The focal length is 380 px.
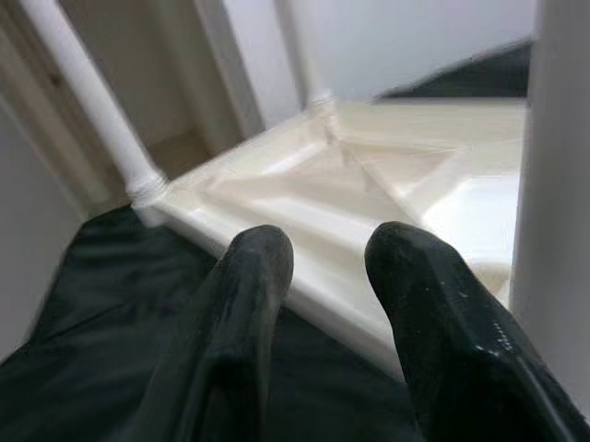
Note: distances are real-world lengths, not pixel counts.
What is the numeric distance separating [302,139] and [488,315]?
0.431m

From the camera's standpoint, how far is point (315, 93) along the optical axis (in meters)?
0.605

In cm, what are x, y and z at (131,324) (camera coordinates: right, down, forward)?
(-13.5, 8.5, 30.5)

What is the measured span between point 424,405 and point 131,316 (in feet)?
0.985

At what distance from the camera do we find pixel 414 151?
36.5 cm

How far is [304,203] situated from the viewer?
35.4cm

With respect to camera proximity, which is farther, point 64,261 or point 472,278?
point 64,261

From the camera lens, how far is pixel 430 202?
0.287 metres

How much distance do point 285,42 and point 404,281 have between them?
569mm

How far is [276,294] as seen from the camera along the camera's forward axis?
0.262ft

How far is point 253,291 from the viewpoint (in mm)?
67

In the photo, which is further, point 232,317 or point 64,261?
point 64,261

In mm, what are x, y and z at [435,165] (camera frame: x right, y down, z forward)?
(123, -49, 326)

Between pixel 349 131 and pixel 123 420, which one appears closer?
pixel 123 420

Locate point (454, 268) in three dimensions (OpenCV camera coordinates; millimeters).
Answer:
(29, 9, 69)

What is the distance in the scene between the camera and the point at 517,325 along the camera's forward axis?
0.060 meters

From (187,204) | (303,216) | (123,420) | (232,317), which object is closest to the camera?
(232,317)

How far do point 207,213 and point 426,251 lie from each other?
0.356 meters

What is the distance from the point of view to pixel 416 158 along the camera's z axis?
13.79 inches

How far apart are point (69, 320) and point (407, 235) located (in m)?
0.358

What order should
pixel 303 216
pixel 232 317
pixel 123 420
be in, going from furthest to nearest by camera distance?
pixel 303 216
pixel 123 420
pixel 232 317

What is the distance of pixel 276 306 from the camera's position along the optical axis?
7.9cm

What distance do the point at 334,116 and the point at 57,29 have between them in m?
0.327
